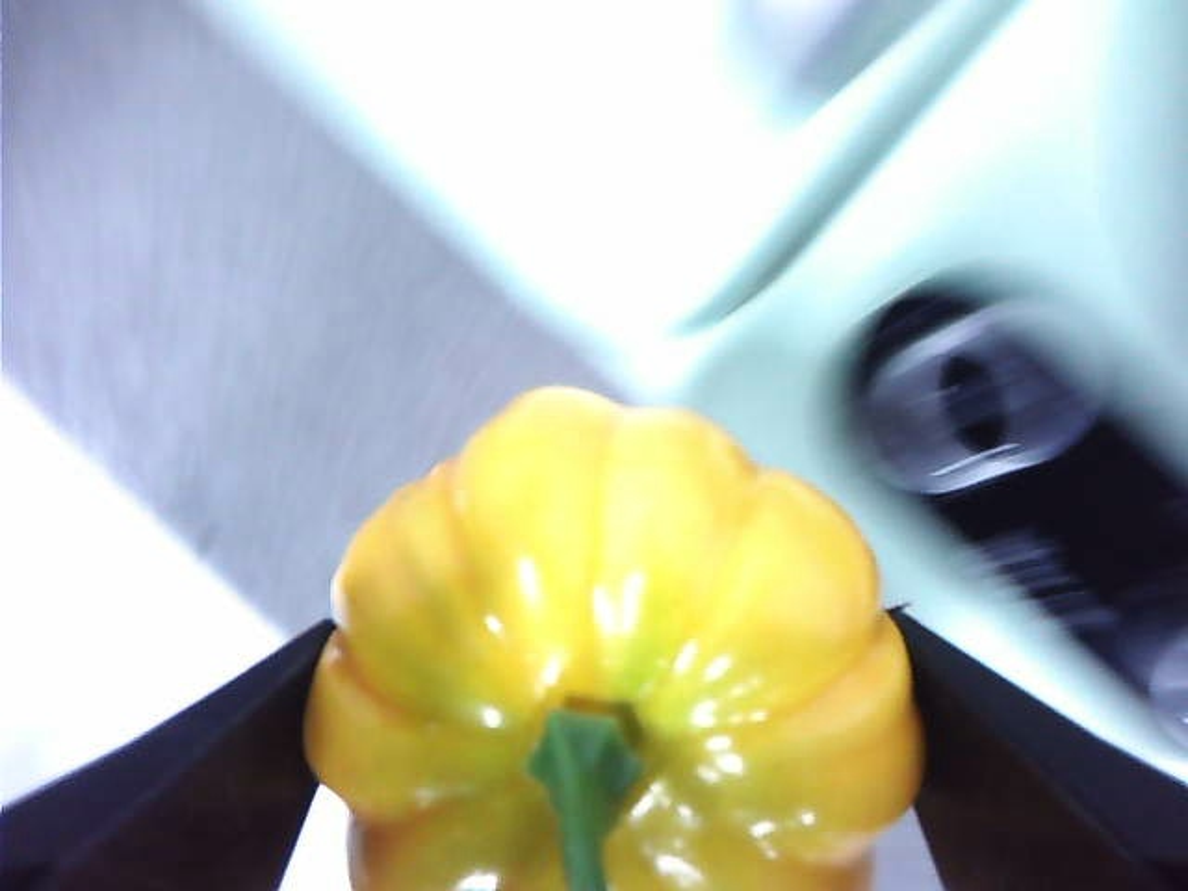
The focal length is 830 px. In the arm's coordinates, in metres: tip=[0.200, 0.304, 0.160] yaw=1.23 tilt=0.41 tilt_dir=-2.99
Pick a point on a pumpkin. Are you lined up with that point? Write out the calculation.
Pumpkin: pixel (613, 652)
Where the gripper would land: (615, 644)
Error right in the picture ≈ 0.005 m
Error up in the picture ≈ 0.007 m
Picture right, in the arm's axes = (cos(yaw), sin(yaw)) = (cos(1.23), sin(1.23)) = (0.334, 0.942)
Picture up, in the arm's axes = (-sin(yaw), cos(yaw)) = (-0.942, 0.334)
Move = error right × picture right + error up × picture up = 0.005 × (0.334, 0.942) + 0.007 × (-0.942, 0.334) = (-0.005, 0.007) m
Target = tip + move = (0.200, 0.304) + (-0.005, 0.007) = (0.195, 0.311) m
Distance to move = √((-0.005)² + 0.007²) = 0.009 m
Lined up (within 0.02 m)? 0.009 < 0.02, so yes
